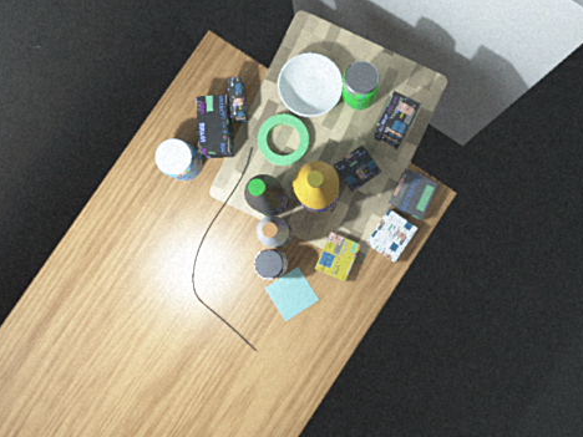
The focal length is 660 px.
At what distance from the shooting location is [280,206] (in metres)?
1.375

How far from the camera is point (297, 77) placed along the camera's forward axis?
1.516 metres

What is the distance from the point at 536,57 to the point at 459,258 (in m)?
1.073

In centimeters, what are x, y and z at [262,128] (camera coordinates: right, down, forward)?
(-6.5, -20.2, 149.7)

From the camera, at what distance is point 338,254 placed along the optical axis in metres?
1.465

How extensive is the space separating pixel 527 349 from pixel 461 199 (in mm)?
571

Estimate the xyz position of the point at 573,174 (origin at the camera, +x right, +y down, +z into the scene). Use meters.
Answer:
(1.007, -0.155, 2.284)

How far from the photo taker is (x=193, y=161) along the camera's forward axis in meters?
1.432

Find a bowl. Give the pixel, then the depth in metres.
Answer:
[309,85], 1.516 metres

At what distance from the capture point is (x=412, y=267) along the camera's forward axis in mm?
2306

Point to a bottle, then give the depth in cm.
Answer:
(317, 187), 120.1 cm

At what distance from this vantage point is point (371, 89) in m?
1.364

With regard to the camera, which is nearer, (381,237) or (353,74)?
(353,74)

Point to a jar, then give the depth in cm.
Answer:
(178, 159), 141.4 cm

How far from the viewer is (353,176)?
4.835ft

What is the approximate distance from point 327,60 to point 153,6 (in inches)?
16.83

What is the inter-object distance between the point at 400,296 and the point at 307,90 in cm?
103.2

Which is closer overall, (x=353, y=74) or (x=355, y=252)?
(x=353, y=74)

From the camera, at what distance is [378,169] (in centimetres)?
147.1

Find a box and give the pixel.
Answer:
(391, 235)
